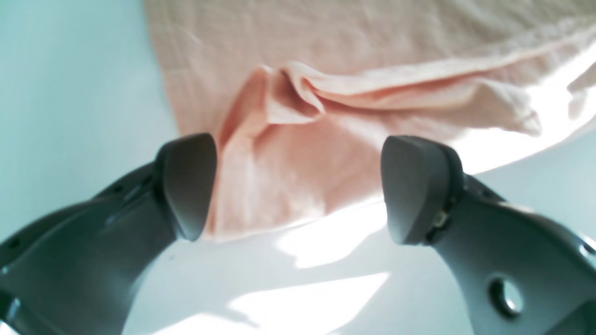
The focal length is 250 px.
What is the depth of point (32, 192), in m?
0.203
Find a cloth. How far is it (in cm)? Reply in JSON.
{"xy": [326, 107], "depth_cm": 19.0}
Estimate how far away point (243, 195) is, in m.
0.178
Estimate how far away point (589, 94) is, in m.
0.185
